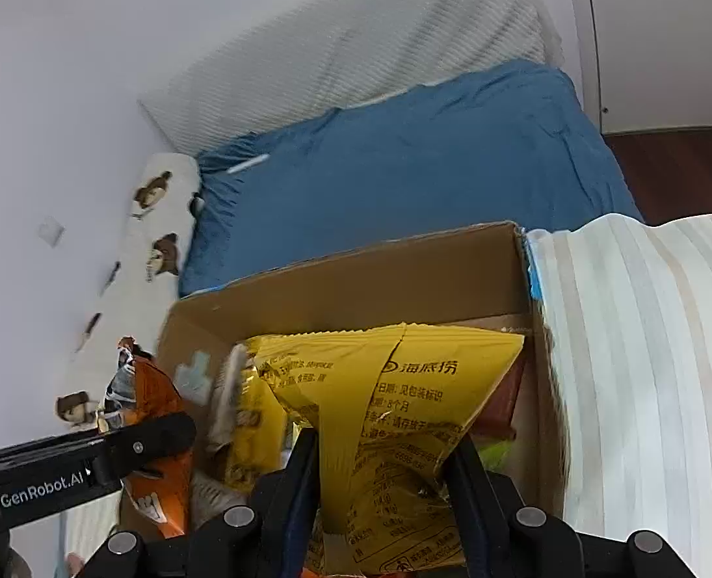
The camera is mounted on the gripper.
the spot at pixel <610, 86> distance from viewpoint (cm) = 123.9
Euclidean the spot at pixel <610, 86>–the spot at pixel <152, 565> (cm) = 182.0
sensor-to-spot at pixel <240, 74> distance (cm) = 133.8
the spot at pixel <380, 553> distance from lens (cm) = 9.4
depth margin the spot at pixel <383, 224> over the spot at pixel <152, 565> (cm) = 90.2
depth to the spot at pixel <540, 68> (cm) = 107.8
